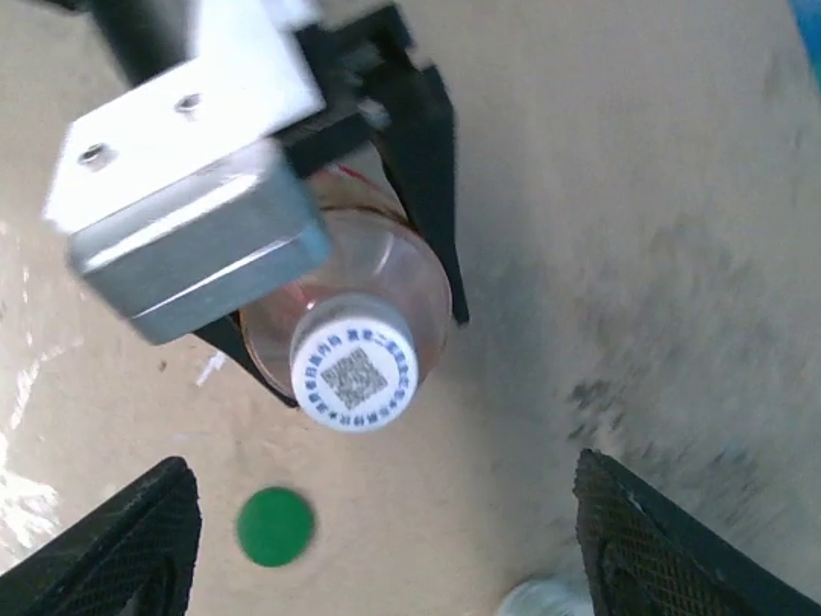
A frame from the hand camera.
The lateral shift required before the jaws line up with the green cap at (x=275, y=524) is 5.8 cm left.
The lateral shift required before the jaws line up with the white cap at (x=352, y=346) is 0.7 cm left.
To be level with the white cap at (x=352, y=346), the gripper must still advance 4.0 cm.
Along the tool axis, the green cap at (x=275, y=524) sits beyond the tool tip by 15.5 cm.
